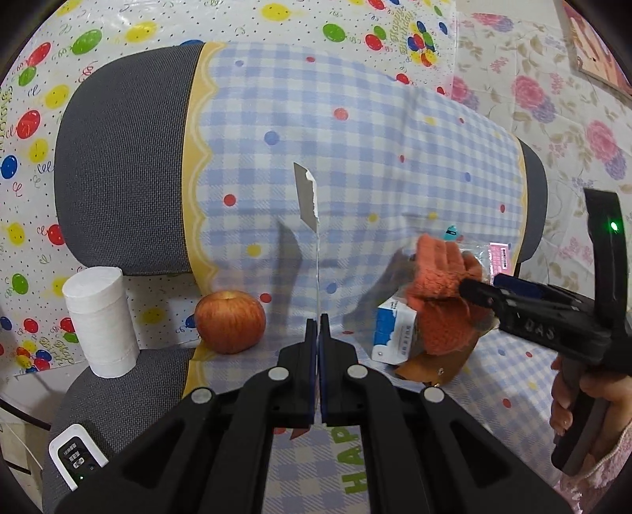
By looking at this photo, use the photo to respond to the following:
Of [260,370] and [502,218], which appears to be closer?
[260,370]

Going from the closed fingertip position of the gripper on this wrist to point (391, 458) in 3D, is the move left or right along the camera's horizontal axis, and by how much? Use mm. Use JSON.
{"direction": "right", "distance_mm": 18}

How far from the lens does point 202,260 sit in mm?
237

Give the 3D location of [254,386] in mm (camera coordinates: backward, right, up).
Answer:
(-69, -19, -38)

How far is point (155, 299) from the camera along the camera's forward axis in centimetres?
37.4

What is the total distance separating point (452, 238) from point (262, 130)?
11.65 inches

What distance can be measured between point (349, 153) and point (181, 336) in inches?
18.25

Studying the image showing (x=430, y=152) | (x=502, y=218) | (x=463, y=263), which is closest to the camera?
(x=463, y=263)

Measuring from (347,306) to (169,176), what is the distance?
0.265 meters

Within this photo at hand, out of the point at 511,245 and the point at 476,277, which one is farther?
the point at 511,245

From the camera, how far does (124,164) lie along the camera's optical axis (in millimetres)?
170

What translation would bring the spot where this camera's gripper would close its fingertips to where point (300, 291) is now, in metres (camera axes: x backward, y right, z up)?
(-0.167, -0.018, 0.005)

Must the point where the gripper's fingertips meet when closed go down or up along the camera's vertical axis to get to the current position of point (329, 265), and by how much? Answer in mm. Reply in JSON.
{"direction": "up", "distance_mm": 36}

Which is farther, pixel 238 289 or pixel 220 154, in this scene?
pixel 238 289

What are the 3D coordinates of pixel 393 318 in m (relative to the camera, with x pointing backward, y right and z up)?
(-0.233, 0.079, -0.051)

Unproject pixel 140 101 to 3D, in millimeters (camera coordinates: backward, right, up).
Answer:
(-156, -179, 169)

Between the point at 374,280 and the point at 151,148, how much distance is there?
306 millimetres

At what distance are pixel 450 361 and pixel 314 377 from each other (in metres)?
0.217

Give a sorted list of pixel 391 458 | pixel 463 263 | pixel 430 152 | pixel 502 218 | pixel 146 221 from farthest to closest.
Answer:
pixel 502 218 > pixel 430 152 > pixel 463 263 > pixel 146 221 > pixel 391 458

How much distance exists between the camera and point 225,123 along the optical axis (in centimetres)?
19.4

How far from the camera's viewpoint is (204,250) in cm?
23.1

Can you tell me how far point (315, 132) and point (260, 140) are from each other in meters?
0.055

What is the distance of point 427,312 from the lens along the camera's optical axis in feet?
0.722

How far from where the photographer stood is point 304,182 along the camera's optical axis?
5.70 inches

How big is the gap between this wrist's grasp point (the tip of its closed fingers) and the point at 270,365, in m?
0.141

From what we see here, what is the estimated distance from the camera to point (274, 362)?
9.74 inches

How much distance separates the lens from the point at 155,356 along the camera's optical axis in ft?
0.734
